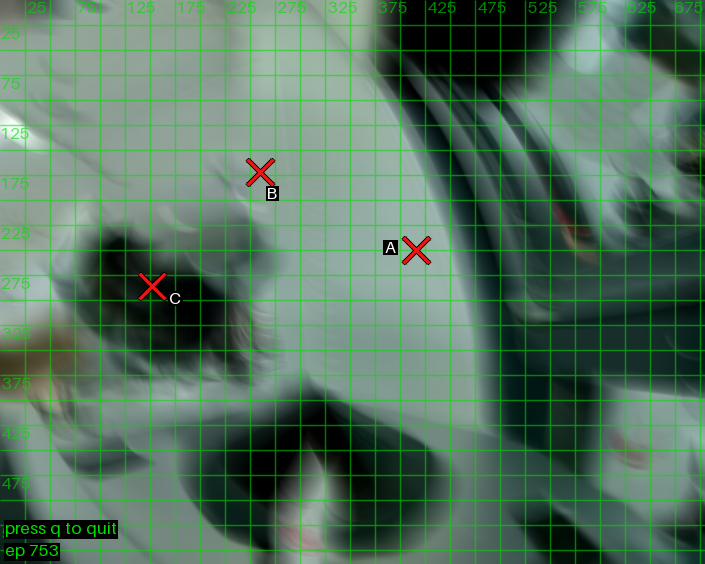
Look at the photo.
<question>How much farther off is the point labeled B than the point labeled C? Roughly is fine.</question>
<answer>6 inches</answer>
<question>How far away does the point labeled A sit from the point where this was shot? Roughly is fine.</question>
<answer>10 inches</answer>
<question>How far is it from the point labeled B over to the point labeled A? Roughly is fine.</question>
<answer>9 inches</answer>
